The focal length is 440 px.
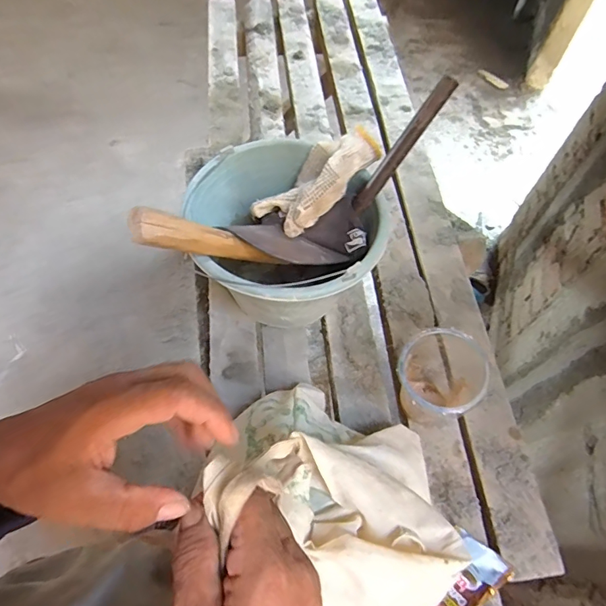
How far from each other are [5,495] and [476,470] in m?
0.50

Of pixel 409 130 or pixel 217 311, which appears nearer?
pixel 409 130

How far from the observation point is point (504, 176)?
2.00 meters

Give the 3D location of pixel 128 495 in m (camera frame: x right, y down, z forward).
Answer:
(-0.095, 0.104, 0.240)

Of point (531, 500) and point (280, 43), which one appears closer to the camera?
point (531, 500)

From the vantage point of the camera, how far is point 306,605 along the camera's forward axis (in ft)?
0.75

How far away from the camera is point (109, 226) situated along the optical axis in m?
1.71

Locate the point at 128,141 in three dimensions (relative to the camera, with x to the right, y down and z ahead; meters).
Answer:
(-0.753, -0.696, 1.912)

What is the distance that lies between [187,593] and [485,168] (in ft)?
7.02

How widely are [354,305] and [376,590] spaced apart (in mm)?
376

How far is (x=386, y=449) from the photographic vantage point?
1.508 feet

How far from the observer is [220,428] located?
0.26 metres

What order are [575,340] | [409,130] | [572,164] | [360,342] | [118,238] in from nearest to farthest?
1. [409,130]
2. [360,342]
3. [575,340]
4. [572,164]
5. [118,238]

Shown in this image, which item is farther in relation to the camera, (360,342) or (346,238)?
(360,342)

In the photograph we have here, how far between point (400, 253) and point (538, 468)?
58.1 cm

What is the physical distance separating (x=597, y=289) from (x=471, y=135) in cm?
144.7

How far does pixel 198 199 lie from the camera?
555mm

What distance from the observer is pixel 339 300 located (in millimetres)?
654

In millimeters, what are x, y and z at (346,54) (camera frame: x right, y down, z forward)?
(97, -559, 995)

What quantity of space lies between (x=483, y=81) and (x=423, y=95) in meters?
0.34

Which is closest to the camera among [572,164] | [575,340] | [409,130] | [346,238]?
[409,130]

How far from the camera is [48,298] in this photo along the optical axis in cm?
159.8

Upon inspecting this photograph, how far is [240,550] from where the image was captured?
230mm
